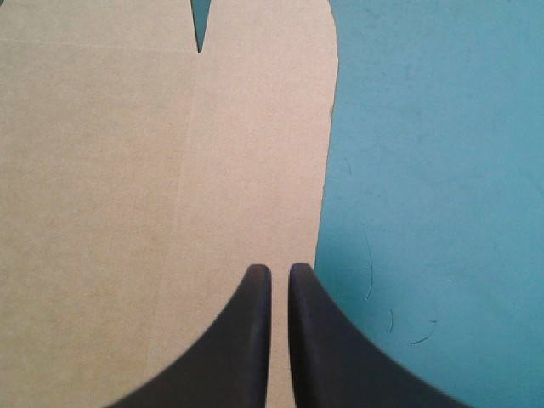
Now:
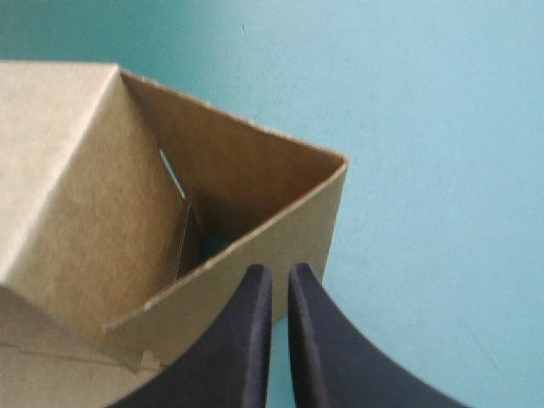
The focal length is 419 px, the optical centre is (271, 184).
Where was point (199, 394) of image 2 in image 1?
on the gripper
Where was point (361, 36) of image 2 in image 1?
out of view
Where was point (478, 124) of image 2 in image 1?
out of view
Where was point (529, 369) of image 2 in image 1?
out of view
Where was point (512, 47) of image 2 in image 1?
out of view
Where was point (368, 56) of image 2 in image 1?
out of view
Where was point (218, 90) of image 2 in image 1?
out of view
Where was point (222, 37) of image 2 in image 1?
out of view
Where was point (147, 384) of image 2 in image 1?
on the gripper
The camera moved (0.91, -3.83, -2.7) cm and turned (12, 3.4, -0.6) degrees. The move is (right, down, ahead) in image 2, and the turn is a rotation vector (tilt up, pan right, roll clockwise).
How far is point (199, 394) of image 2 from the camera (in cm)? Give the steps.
Match in image 1: it moves with the camera, so can't triangulate
Depth ≈ 6.2 cm
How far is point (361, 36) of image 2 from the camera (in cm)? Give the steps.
Match in image 1: out of view, so can't triangulate
Depth ≈ 38.5 cm
